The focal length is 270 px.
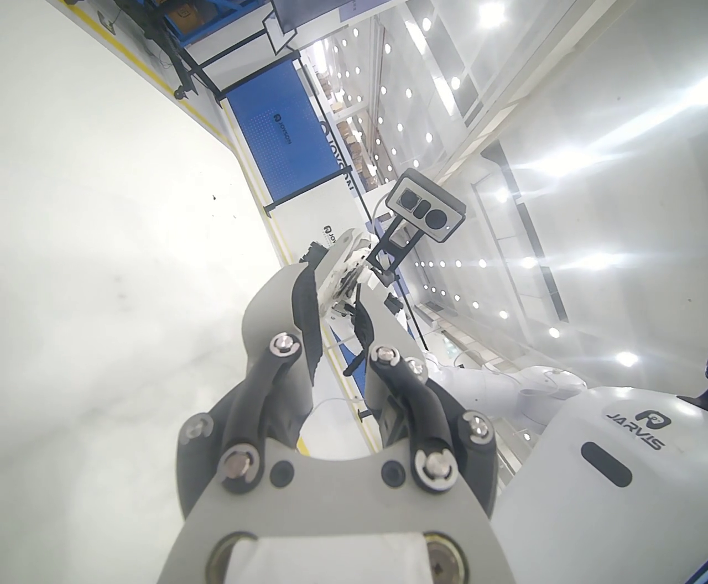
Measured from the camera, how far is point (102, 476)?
0.176m

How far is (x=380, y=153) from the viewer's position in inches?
278.46

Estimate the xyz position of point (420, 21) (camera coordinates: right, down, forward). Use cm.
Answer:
(136.8, -482.3, 440.0)

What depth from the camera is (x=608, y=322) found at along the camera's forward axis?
3.942 m

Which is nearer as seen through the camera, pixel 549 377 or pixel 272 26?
pixel 549 377

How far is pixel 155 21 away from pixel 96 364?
2803 millimetres

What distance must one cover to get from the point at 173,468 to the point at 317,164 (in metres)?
3.441

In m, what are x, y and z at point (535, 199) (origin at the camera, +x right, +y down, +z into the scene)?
(3.187, -1.524, 4.252)

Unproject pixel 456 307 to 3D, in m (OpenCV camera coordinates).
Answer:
(3.231, 0.453, 7.556)

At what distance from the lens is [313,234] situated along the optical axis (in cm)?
333.8

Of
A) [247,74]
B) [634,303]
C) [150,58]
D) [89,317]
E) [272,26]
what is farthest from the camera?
[634,303]

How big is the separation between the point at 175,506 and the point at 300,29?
393.4 cm

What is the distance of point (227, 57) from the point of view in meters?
2.718

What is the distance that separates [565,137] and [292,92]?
3.679 meters

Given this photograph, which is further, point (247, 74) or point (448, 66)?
point (448, 66)

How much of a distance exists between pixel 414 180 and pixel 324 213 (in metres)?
3.184

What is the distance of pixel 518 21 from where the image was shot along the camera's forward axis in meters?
3.036

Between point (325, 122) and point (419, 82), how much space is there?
11.851 ft

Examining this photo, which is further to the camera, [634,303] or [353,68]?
[353,68]

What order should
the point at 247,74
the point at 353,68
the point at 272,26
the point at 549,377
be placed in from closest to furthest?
the point at 549,377 → the point at 272,26 → the point at 247,74 → the point at 353,68

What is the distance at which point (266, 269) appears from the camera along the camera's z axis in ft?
2.209

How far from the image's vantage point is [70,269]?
8.26 inches

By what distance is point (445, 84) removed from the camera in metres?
4.707
